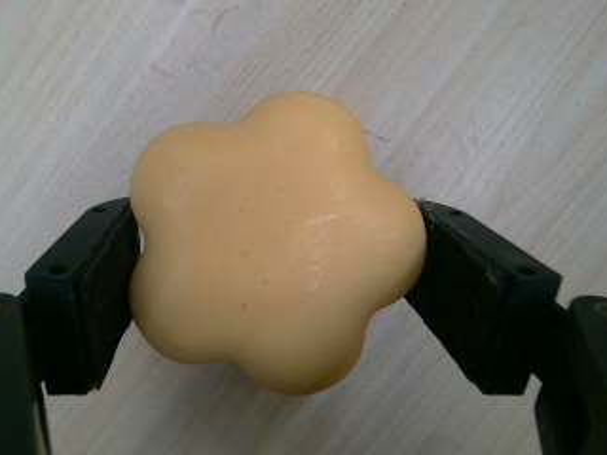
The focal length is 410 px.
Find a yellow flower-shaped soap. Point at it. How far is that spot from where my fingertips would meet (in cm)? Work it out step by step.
Where the fingertips would meet: pixel (283, 235), depth ≈ 11.2 cm
Yellow flower-shaped soap: pixel (283, 232), depth ≈ 8.1 cm
Ahead = object depth − fingertip depth = 8.1 − 11.2 = -3.1 cm
Right of the fingertips ≈ -0.3 cm
Down from the fingertips ≈ -0.1 cm
Straight-line distance = √(ahead² + right² + down²) = √((-3.1)² + (-0.3)² + (-0.1)²) = 3.1 cm
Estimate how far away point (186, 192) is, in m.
0.083
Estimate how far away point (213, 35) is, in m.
0.137
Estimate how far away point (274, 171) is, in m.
0.083
